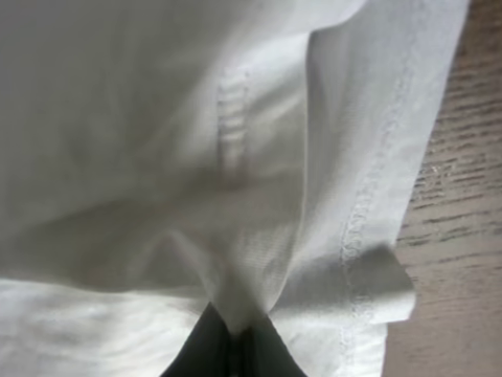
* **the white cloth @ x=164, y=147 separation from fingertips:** 5.0 cm.
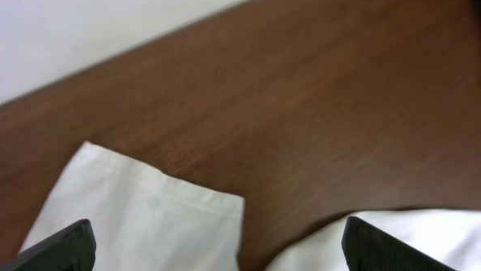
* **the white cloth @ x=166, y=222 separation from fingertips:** 15.6 cm.
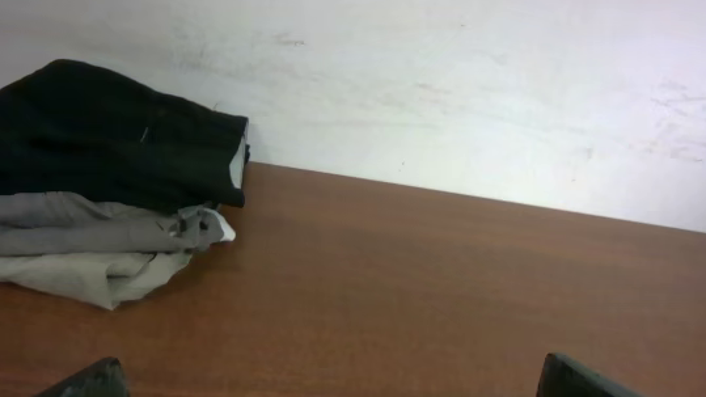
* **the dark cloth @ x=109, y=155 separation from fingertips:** 33.1 cm.
